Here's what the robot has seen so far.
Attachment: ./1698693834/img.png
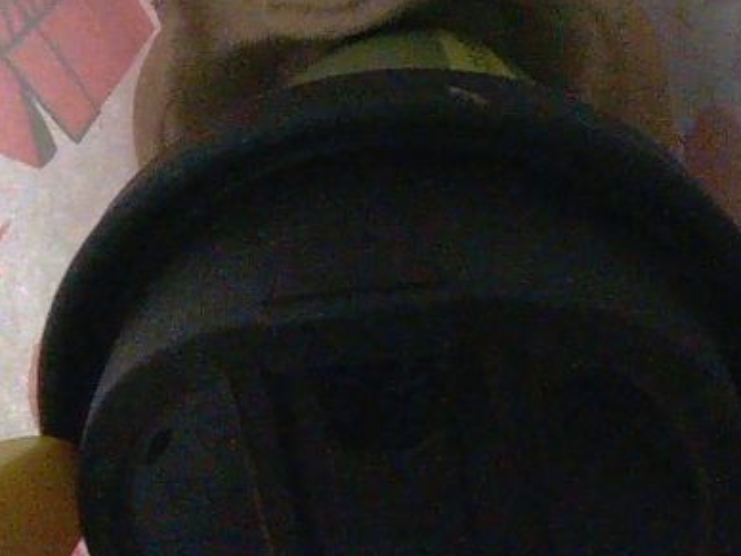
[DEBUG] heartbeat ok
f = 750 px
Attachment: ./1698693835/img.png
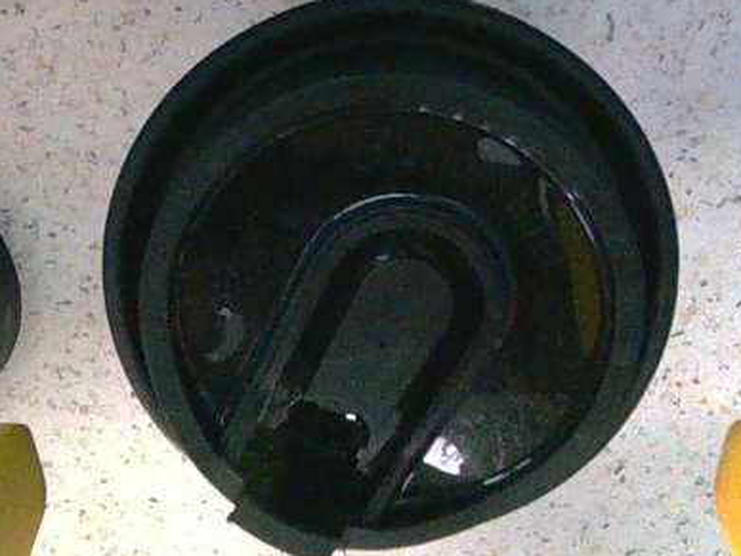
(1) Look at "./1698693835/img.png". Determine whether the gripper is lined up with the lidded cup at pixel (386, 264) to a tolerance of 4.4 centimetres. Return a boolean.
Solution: true
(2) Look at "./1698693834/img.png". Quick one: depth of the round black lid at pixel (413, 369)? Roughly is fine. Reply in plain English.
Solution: Along the camera's viewing axis, the round black lid at pixel (413, 369) is 7 centimetres out.
